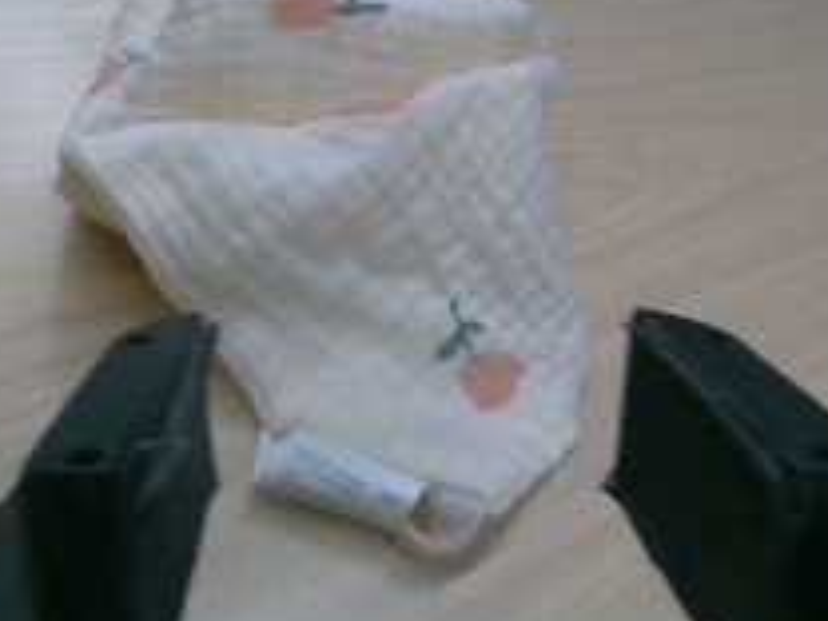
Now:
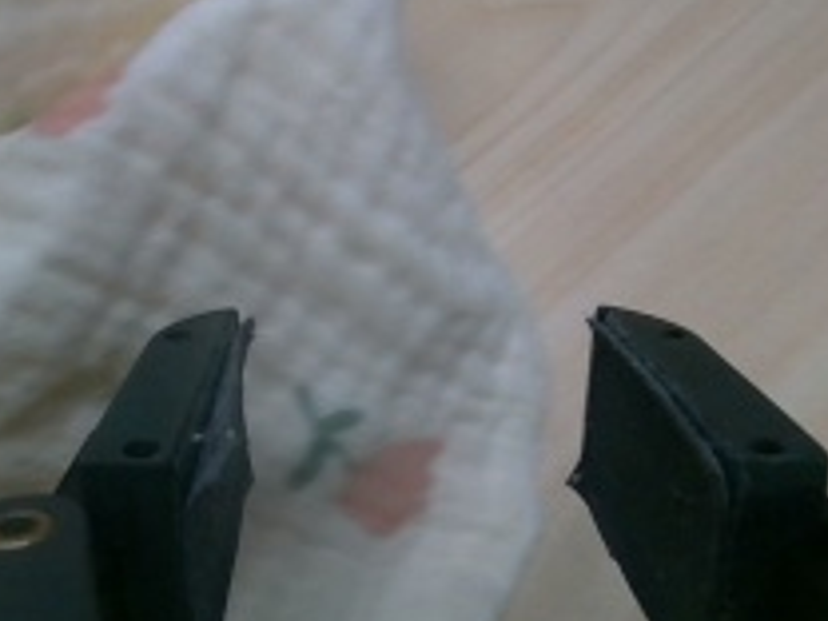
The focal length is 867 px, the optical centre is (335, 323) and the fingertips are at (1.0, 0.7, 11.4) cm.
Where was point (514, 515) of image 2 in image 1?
[563, 420]
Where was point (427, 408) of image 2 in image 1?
[520, 342]
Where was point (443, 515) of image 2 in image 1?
[521, 408]
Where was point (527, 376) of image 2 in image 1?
[580, 349]
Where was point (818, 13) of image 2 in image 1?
[792, 227]
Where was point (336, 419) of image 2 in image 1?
[469, 324]
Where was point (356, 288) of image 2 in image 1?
[497, 249]
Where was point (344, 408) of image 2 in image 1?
[474, 320]
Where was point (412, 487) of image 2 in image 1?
[504, 385]
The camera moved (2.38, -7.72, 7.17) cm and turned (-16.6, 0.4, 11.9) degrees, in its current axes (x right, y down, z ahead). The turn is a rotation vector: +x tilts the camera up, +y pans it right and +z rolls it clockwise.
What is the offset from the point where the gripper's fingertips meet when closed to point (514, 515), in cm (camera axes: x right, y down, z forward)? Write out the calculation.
Same point in image 1: (563, 420)
Lens distortion: small
Corrected for the turn = (563, 420) rotated by (16.6, -0.4, -11.9) degrees = (549, 119)
Parallax in y = 119 - 515 = -396 px
Pixels from centre = 119 - 323 = -204 px
Depth = (focal length * move down - pixels from centre * move ahead) / parallax = (867 * (-7.72) - (-204) * 7.17) / (-396) = (-6693.24 - (-1462.68)) / (-396) = -5230.56 / (-396) = 13.2 cm
Right of the camera = (x - centre x) * depth / focal length = (514 - 335) * 13.2 / 867 = 2.7 cm
Down from the camera = (y - centre y) * depth / focal length = (515 - 323) * 13.2 / 867 = 2.9 cm
Offset = (right, down, depth) - fingertips = (2.7, 2.9, 13.2) - (1.0, 0.7, 11.4) = (1.7, 2.2, 1.8) cm
Between the fingers? no
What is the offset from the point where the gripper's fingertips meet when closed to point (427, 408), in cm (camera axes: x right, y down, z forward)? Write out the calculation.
Same point in image 1: (520, 342)
Lens distortion: small
Corrected for the turn = (520, 342) rotated by (16.6, -0.4, -11.9) degrees = (495, 47)
Parallax in y = 47 - 408 = -361 px
Pixels from centre = 47 - 323 = -276 px
Depth = (focal length * move down - pixels from centre * move ahead) / parallax = (867 * (-7.72) - (-276) * 7.17) / (-361) = (-6693.24 - (-1978.92)) / (-361) = -4714.32 / (-361) = 13.1 cm
Right of the camera = (x - centre x) * depth / focal length = (427 - 335) * 13.1 / 867 = 1.4 cm
Down from the camera = (y - centre y) * depth / focal length = (408 - 323) * 13.1 / 867 = 1.3 cm
Offset = (right, down, depth) - fingertips = (1.4, 1.3, 13.1) - (1.0, 0.7, 11.4) = (0.4, 0.6, 1.7) cm
Between the fingers? maybe
